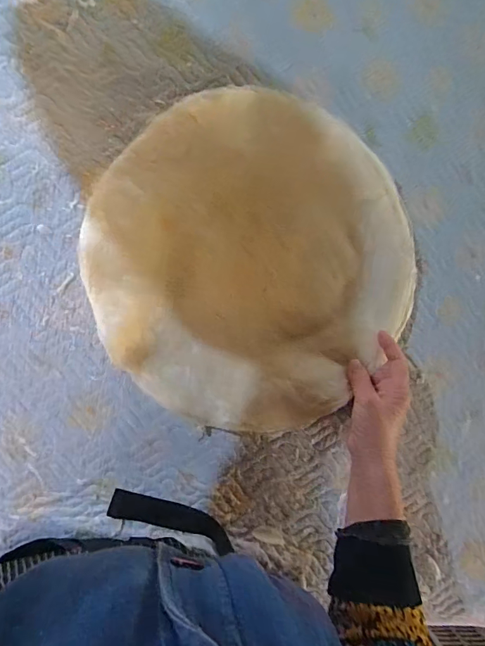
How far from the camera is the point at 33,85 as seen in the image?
0.454 metres

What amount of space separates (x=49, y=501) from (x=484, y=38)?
763mm

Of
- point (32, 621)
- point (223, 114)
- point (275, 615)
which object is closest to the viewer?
point (32, 621)

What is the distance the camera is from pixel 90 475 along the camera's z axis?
46.9cm

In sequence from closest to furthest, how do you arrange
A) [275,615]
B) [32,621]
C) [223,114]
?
[32,621]
[275,615]
[223,114]

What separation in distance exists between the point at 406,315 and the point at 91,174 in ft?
1.317

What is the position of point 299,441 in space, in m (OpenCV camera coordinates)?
(0.069, 0.143, 0.496)

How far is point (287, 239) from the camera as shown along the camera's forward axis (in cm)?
47.2

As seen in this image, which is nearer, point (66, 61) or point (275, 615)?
point (275, 615)

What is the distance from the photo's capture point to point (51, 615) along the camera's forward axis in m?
0.221

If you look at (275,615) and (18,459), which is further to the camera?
(18,459)

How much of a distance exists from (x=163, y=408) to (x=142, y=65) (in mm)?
391

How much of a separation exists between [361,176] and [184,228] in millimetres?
207

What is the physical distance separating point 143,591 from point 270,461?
0.849ft

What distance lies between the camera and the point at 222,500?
1.579 ft

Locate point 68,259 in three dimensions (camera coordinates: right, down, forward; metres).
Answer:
(-0.195, -0.071, 0.463)

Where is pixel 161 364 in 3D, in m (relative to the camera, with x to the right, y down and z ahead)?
(-0.090, 0.047, 0.462)

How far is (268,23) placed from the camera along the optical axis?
0.490m

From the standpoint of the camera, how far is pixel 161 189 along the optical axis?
0.459 m

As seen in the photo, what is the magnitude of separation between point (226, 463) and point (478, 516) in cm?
32.7

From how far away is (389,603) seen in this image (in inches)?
15.40

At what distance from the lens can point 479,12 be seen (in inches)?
20.62

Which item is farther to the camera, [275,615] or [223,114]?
[223,114]
